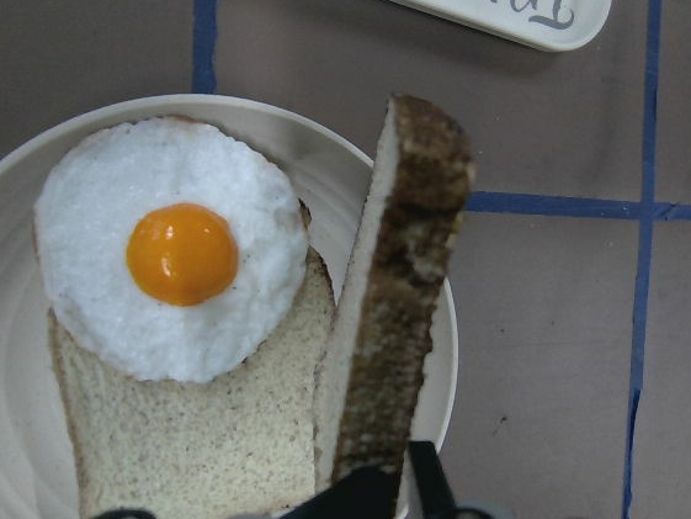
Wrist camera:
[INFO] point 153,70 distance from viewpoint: 8.7 inches
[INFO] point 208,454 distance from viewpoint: 8.3 inches
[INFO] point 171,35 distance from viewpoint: 8.7 inches
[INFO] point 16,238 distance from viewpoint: 7.6 inches
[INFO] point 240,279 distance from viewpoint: 8.1 inches
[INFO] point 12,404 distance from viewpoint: 7.8 inches
